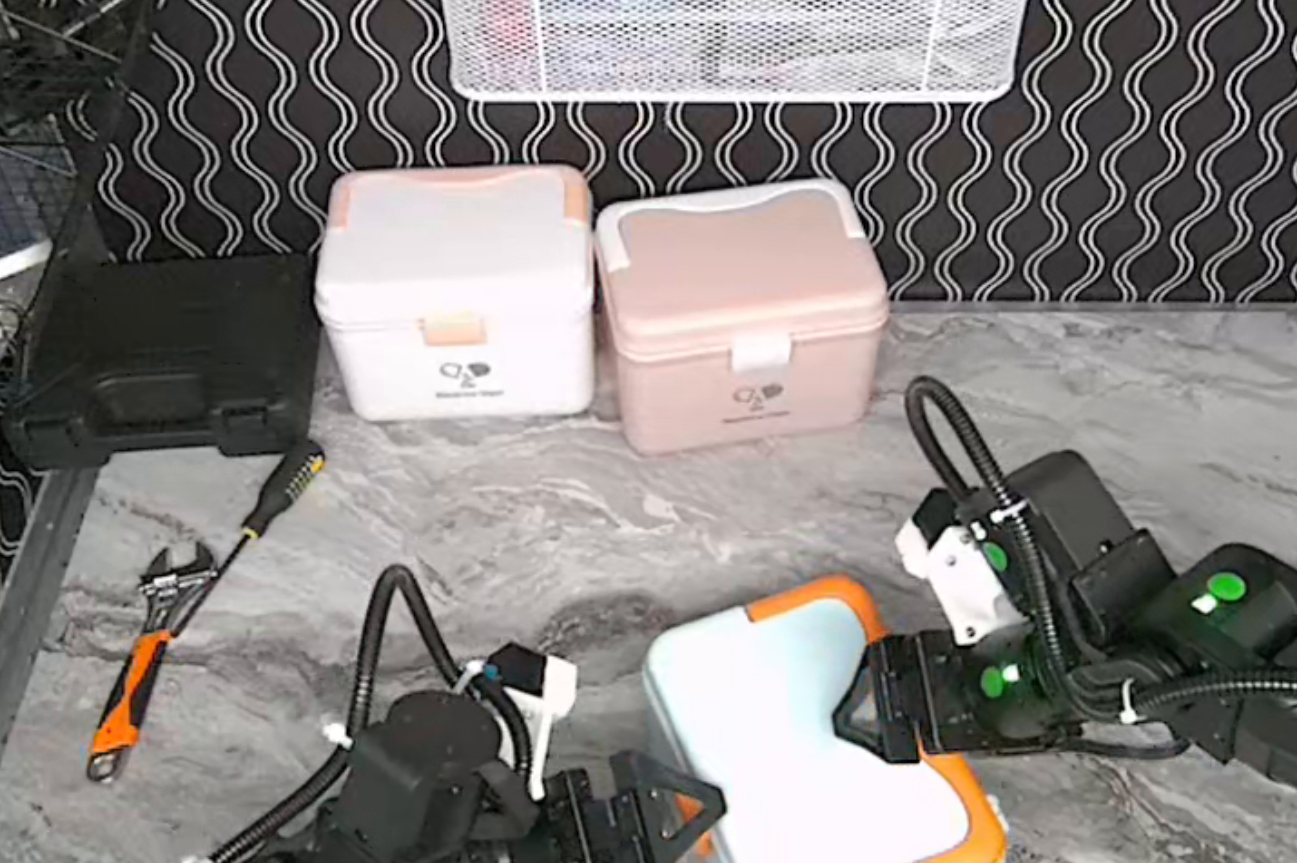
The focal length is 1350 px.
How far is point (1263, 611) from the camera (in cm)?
56.1
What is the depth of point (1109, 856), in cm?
91.4
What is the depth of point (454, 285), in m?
1.052
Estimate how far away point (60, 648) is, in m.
1.015
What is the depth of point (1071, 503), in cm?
62.4
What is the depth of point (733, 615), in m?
0.852
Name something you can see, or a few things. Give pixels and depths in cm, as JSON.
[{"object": "black plastic tool case", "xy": [158, 349], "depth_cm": 119.7}]
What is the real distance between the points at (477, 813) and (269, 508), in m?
0.493
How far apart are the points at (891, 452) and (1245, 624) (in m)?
0.580
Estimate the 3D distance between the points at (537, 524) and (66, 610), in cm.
36.4
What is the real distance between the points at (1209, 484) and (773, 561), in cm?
37.2
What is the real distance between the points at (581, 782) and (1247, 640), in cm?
34.0
